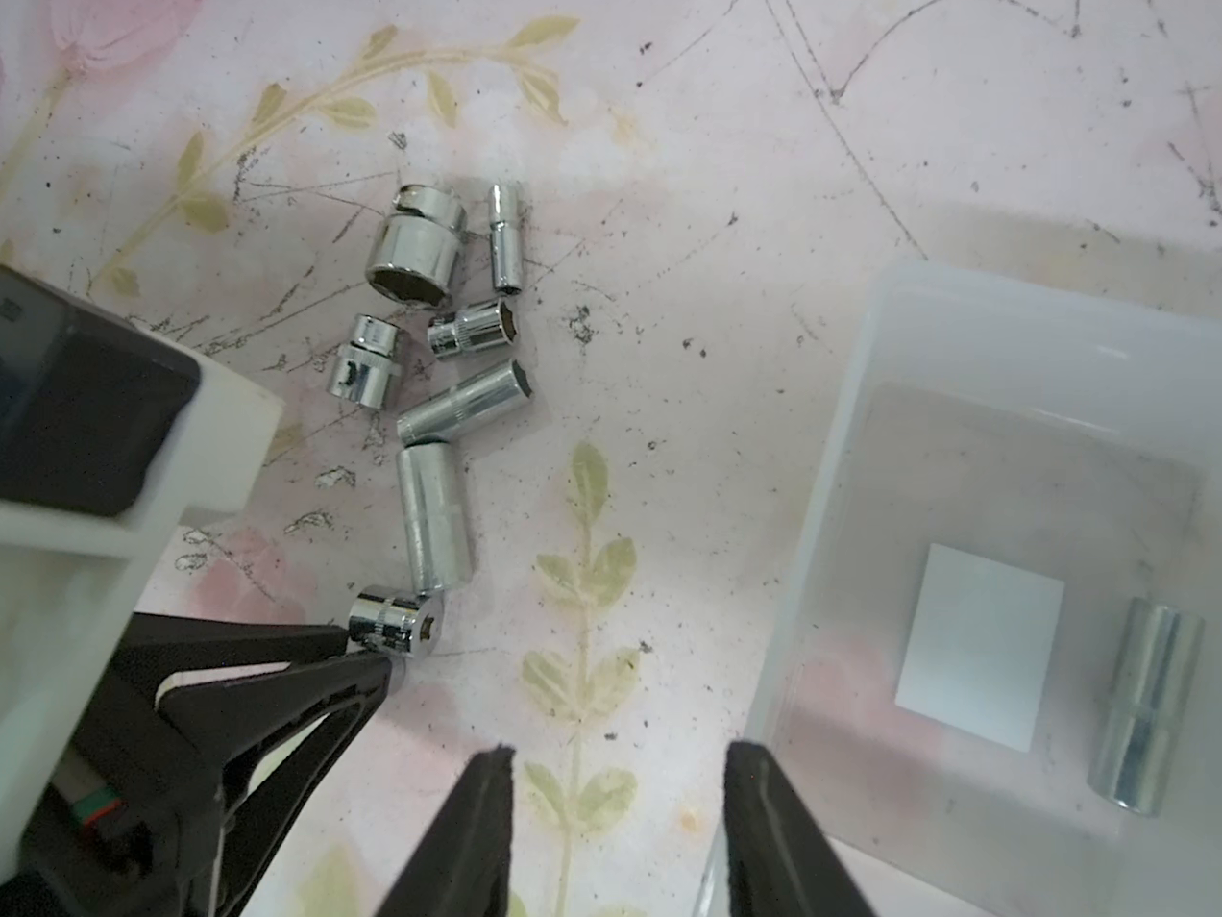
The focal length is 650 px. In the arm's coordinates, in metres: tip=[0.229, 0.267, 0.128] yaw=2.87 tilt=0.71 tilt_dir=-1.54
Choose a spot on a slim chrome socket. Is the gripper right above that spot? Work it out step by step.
Slim chrome socket: pixel (489, 393)
Spot straight below the gripper: (705, 664)
Gap right in the picture ≈ -0.071 m
Gap up in the picture ≈ 0.082 m
Picture right, in the arm's axes = (cos(yaw), sin(yaw)) = (cos(2.87), sin(2.87)) = (-0.963, 0.268)
Picture up, in the arm's axes = (-sin(yaw), cos(yaw)) = (-0.268, -0.963)
Move = gap right * picture right + gap up * picture up = -0.071 * (-0.963, 0.268) + 0.082 * (-0.268, -0.963) = (0.046, -0.098) m
Target = tip + move = (0.229, 0.267) + (0.046, -0.098) = (0.275, 0.169) m
Distance to move = sqrt(0.046^2 + (-0.098)^2) = 0.108 m
Lined up (within 0.02 m)? 0.108 >= 0.02, so no
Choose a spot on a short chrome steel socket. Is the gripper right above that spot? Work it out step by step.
Short chrome steel socket: pixel (476, 329)
Spot straight below the gripper: (705, 664)
Gap right in the picture ≈ -0.075 m
Gap up in the picture ≈ 0.104 m
Picture right, in the arm's axes = (cos(yaw), sin(yaw)) = (cos(2.87), sin(2.87)) = (-0.963, 0.268)
Picture up, in the arm's axes = (-sin(yaw), cos(yaw)) = (-0.268, -0.963)
Move = gap right * picture right + gap up * picture up = -0.075 * (-0.963, 0.268) + 0.104 * (-0.268, -0.963) = (0.044, -0.120) m
Target = tip + move = (0.229, 0.267) + (0.044, -0.120) = (0.273, 0.147) m
Distance to move = sqrt(0.044^2 + (-0.120)^2) = 0.128 m
Lined up (within 0.02 m)? 0.128 >= 0.02, so no
